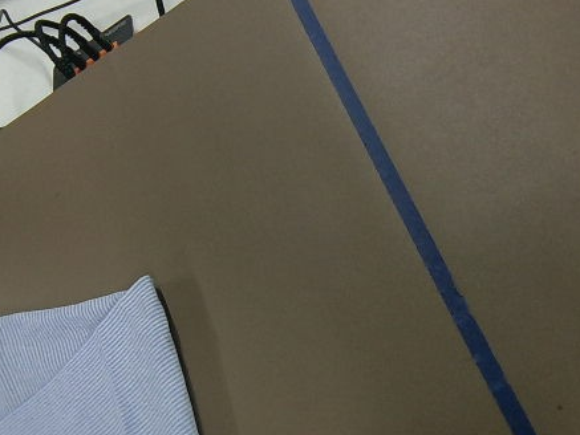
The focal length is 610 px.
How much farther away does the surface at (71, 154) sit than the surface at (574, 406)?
Along the optical axis, the surface at (71, 154) is offset behind the surface at (574, 406) by 6.3 inches.
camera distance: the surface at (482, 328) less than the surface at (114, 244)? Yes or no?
yes
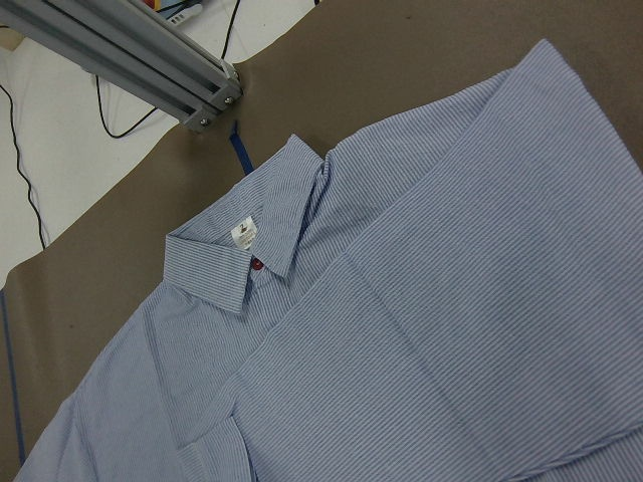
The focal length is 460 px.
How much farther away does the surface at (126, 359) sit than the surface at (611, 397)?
Along the optical axis, the surface at (126, 359) is offset behind the surface at (611, 397) by 7.9 inches.
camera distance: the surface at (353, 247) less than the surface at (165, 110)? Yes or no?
yes
